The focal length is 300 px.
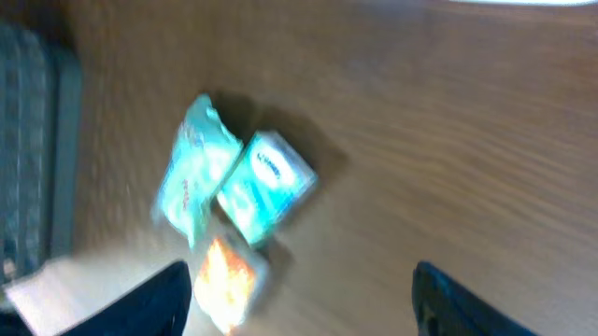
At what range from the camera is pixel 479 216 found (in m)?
0.185

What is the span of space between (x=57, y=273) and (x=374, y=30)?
1.992 feet

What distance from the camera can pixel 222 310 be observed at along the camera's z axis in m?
0.269

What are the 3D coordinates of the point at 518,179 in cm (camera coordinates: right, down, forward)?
(12.8, 0.7, 17.4)

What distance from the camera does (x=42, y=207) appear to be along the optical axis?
16.20 inches

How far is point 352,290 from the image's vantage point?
0.759ft

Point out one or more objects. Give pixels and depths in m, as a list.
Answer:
- teal pouch [192, 173]: 0.256 m
- orange box [227, 274]: 0.261 m
- grey ridged mat [27, 140]: 0.369 m
- teal box [266, 187]: 0.233 m

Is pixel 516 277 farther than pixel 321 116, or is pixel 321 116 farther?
pixel 321 116

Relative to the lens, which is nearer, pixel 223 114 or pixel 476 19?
pixel 476 19

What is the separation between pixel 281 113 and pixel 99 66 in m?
0.294

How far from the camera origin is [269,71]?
10.10 inches

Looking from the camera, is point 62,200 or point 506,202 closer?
point 506,202

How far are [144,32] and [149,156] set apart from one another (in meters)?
0.140

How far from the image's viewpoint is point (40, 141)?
1.255ft

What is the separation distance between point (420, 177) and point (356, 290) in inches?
3.90

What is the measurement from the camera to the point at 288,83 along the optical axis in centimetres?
24.8

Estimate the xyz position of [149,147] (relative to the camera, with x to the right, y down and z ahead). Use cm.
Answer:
(-16.9, -2.2, 34.9)

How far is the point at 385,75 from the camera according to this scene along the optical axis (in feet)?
0.682
